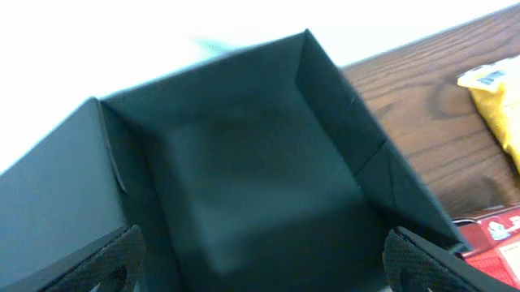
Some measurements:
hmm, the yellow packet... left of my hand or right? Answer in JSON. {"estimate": "right"}
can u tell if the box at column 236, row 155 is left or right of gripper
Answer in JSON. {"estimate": "left"}
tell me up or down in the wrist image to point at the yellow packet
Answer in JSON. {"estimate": "up"}
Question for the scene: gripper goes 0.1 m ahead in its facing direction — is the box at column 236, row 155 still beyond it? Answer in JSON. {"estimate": true}
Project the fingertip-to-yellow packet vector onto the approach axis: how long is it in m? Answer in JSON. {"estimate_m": 0.206}
